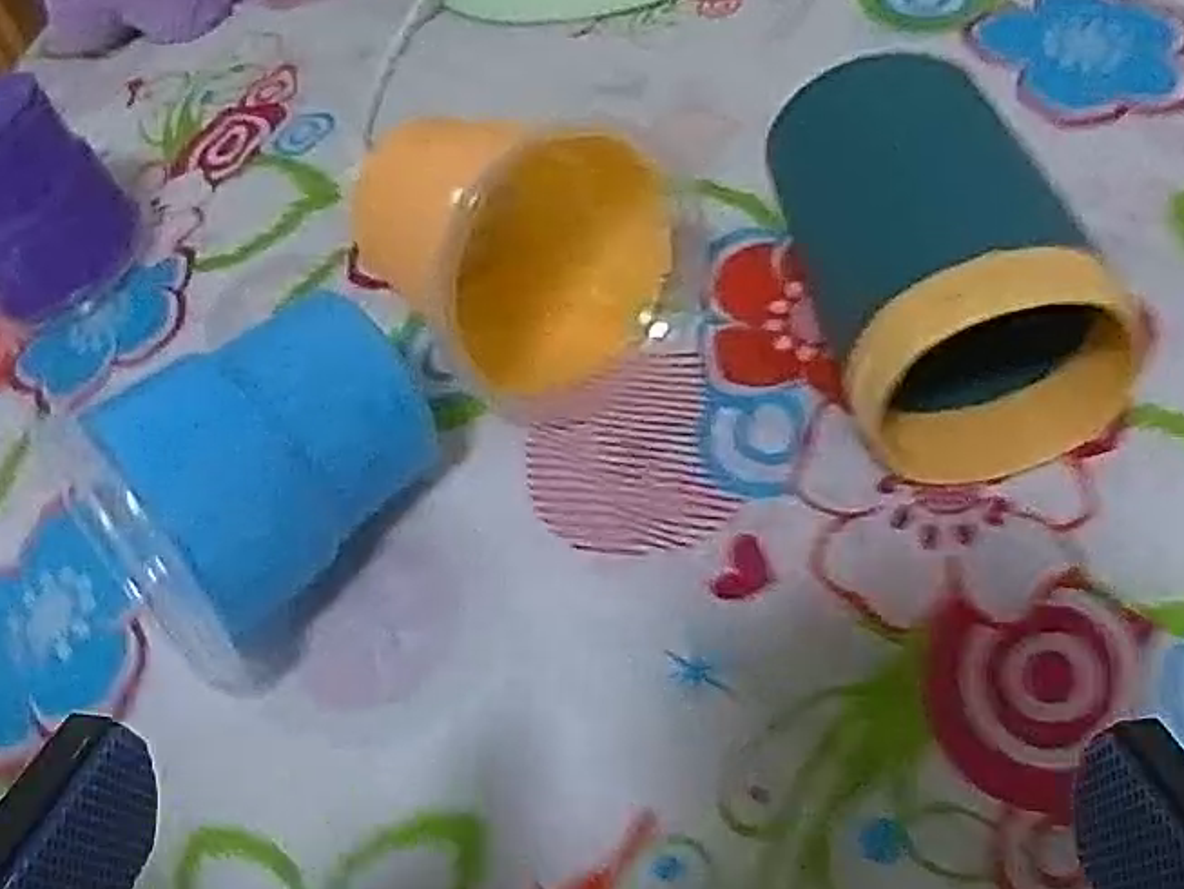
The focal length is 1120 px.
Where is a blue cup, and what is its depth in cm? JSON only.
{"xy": [242, 467], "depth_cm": 23.1}
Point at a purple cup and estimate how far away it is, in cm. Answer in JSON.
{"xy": [31, 196], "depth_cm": 34.8}
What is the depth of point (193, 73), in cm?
48.9
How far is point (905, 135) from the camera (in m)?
0.254
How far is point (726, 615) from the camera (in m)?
0.244
